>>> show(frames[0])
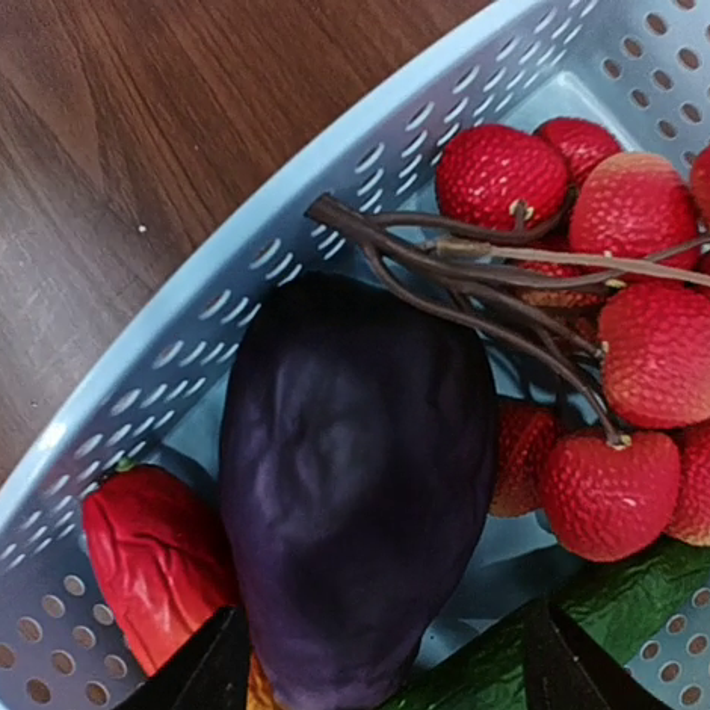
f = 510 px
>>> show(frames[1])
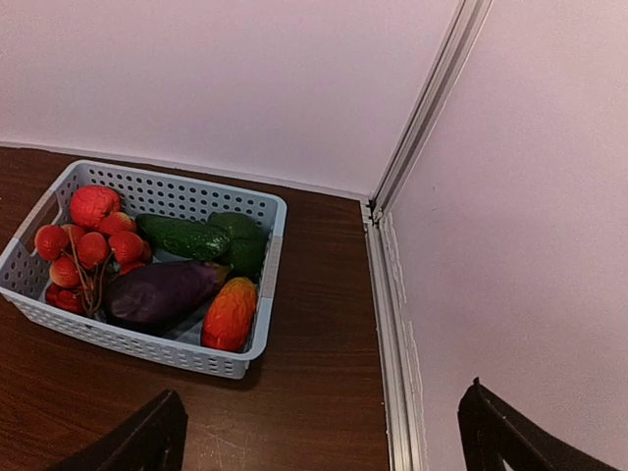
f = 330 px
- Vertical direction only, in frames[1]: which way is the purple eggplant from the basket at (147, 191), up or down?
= down
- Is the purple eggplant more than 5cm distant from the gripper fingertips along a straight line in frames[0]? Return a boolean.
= false
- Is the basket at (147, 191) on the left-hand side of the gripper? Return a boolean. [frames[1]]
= true
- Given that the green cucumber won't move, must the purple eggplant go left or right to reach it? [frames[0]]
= right
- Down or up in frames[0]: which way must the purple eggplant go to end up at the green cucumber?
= down
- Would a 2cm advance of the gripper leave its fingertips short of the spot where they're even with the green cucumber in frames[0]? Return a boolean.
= true
